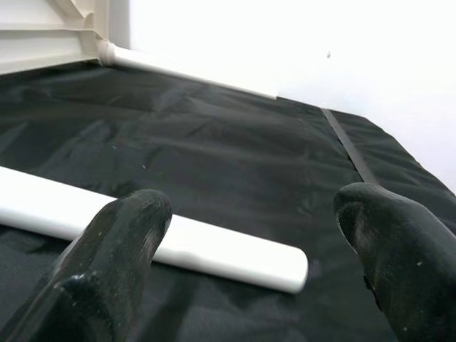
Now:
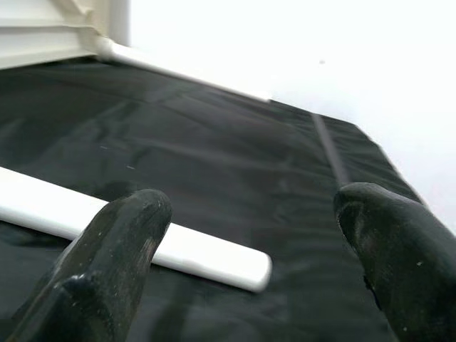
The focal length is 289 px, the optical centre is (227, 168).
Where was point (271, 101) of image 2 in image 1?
[277, 98]
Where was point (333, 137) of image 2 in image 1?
[346, 130]
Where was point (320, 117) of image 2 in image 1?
[331, 112]
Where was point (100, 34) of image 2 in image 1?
[101, 38]
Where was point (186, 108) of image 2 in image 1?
[194, 107]
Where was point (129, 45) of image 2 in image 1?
[131, 48]
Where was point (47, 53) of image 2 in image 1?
[50, 58]
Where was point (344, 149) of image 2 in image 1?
[360, 141]
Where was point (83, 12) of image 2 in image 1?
[83, 15]
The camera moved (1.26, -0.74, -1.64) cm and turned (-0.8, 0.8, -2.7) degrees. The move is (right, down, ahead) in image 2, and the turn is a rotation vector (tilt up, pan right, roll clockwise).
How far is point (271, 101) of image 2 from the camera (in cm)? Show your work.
Same point in image 1: (277, 98)
Lens distortion: small
Corrected for the turn = (277, 98) rotated by (0.8, -0.8, 2.7) degrees = (276, 96)
Parallax in x = 276 - 271 = 5 px, too small to triangulate
Depth ≈ 66.8 cm
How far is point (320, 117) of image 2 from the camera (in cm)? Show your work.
Same point in image 1: (331, 112)
Lens distortion: small
Corrected for the turn = (331, 112) rotated by (0.8, -0.8, 2.7) degrees = (329, 113)
Parallax in x = 329 - 320 = 9 px, too small to triangulate
Depth ≈ 64.7 cm
